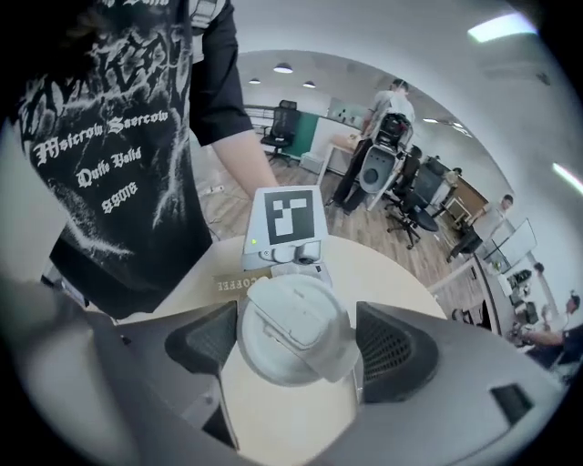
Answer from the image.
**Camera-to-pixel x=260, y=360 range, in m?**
0.062

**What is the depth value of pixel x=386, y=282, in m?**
0.351

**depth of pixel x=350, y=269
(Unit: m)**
0.358

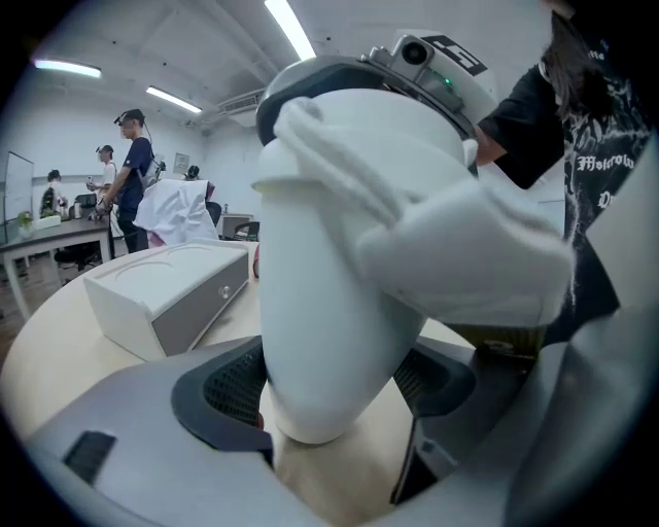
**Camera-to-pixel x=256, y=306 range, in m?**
0.260

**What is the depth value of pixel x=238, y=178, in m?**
3.335

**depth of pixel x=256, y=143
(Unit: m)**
3.054

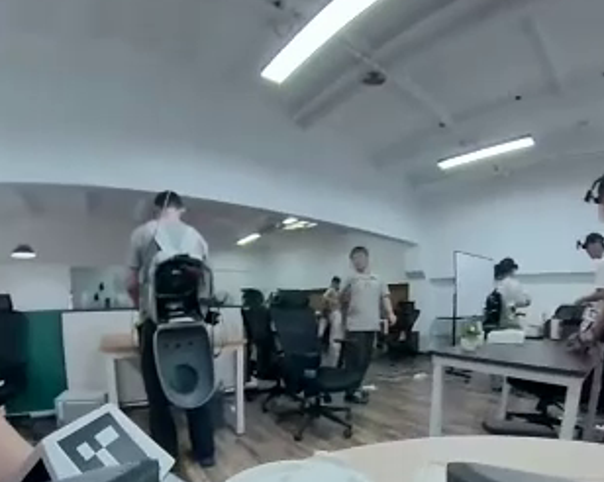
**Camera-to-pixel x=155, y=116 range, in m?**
3.121

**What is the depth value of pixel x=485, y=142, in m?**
4.149

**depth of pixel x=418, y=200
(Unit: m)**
5.579

